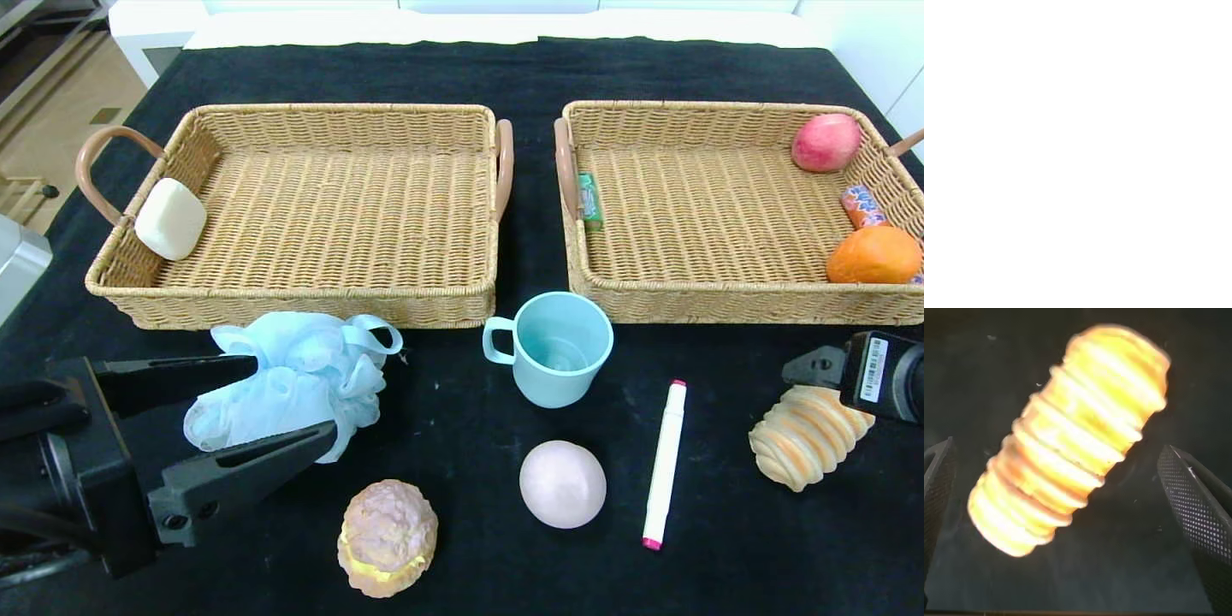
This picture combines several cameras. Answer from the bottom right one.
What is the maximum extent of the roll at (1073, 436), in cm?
14.1 cm

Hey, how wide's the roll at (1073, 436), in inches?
2.3 in

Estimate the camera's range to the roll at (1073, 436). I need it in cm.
14.1 cm

